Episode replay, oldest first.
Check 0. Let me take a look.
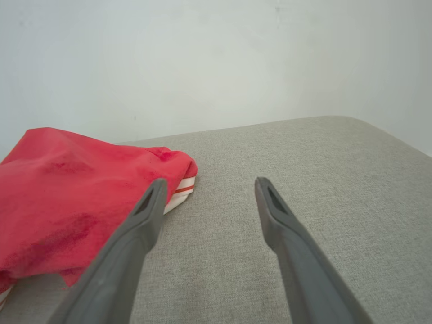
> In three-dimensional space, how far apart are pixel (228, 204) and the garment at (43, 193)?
16.0 cm.
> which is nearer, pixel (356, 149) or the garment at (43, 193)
The garment at (43, 193).
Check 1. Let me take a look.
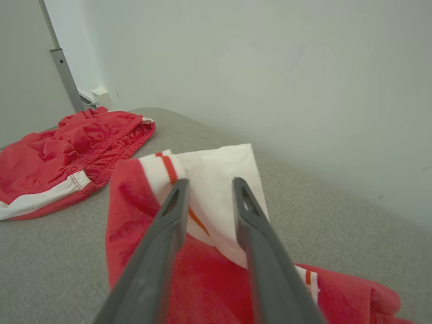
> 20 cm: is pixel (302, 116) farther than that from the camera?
Yes.
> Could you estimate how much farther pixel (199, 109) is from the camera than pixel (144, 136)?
28.8 cm.
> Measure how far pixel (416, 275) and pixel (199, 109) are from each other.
58.6 cm.
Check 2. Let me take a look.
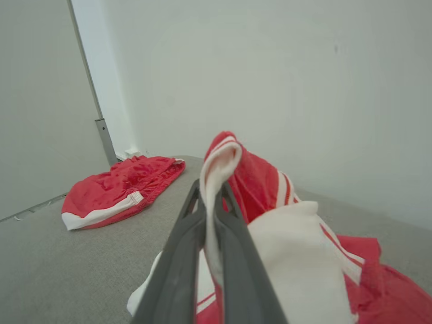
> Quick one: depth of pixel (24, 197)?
94.7 cm.
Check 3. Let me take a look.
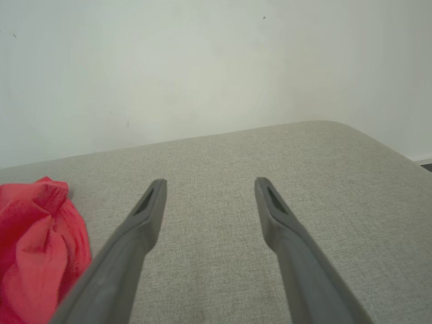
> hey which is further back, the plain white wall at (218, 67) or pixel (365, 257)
The plain white wall at (218, 67).
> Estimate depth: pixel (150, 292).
17.3 cm.
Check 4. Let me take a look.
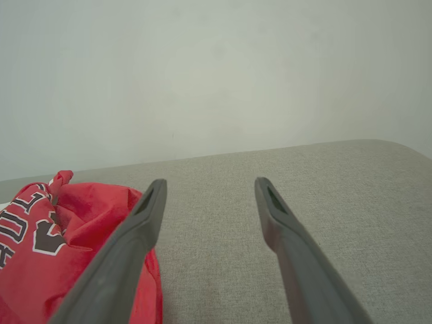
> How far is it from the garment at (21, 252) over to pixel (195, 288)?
16.9 cm.
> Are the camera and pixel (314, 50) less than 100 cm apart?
Yes.
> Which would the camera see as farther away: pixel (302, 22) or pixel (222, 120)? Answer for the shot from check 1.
Pixel (222, 120).
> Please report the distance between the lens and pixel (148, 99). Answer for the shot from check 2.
96.3 cm.
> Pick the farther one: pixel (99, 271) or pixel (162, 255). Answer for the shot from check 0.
Pixel (162, 255).
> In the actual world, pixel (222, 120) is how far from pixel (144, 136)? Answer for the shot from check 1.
29.1 cm.
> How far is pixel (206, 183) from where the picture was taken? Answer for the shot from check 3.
28.8 cm.
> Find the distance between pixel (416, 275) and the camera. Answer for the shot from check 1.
17.8 cm.
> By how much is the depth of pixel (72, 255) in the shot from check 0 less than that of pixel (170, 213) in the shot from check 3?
9.7 cm.
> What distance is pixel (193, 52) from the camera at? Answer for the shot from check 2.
70.8 cm.
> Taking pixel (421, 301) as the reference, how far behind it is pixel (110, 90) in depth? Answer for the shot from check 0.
42.7 cm.
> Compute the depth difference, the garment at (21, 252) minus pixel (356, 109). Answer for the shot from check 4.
-37.4 cm.
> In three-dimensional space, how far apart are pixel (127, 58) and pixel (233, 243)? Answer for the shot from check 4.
53.4 cm.
